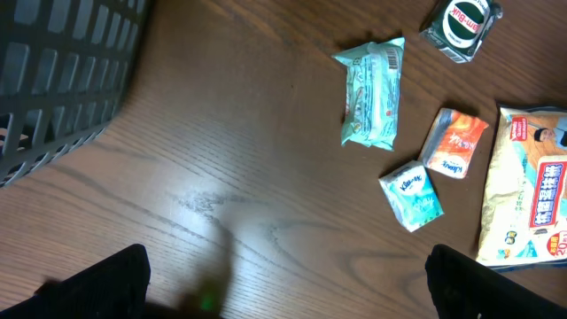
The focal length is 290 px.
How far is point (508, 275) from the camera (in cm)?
41.6
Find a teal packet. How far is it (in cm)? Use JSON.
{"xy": [373, 60], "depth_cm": 30.0}
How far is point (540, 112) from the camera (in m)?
0.363
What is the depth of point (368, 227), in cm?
38.1
